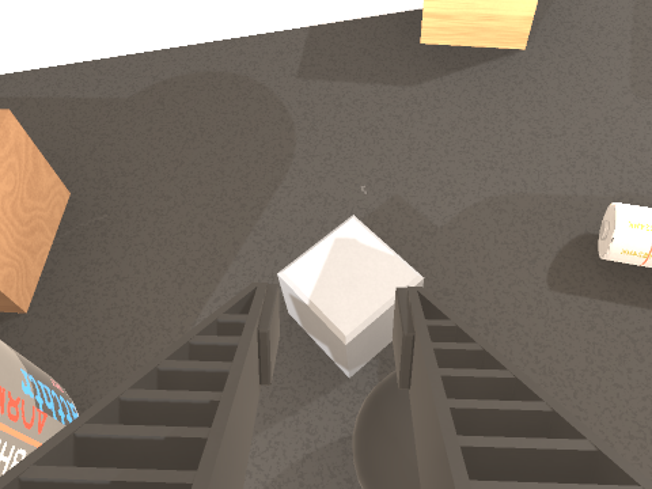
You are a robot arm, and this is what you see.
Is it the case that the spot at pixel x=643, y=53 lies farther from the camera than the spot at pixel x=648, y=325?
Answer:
yes
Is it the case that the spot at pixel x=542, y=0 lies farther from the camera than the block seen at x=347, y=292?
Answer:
yes
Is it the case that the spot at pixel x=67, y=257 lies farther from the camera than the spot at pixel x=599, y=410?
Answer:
yes
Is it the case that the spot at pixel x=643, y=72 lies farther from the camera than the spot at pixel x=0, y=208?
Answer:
yes
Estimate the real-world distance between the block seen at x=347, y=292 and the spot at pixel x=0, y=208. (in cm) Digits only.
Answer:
11.1
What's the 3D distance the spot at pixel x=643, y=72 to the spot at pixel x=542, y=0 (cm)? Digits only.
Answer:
5.6
